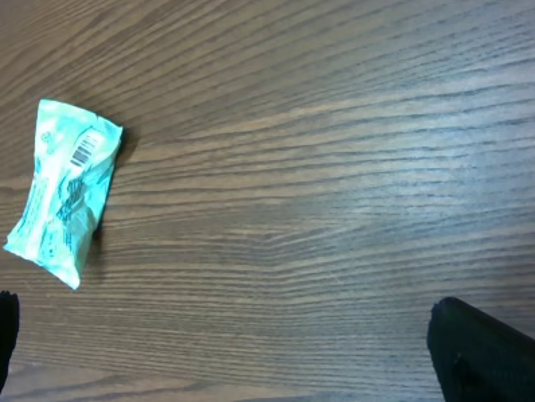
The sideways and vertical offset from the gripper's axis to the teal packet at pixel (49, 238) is 0.127 meters left and 0.113 meters down.
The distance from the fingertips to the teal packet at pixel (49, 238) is 0.255 meters.
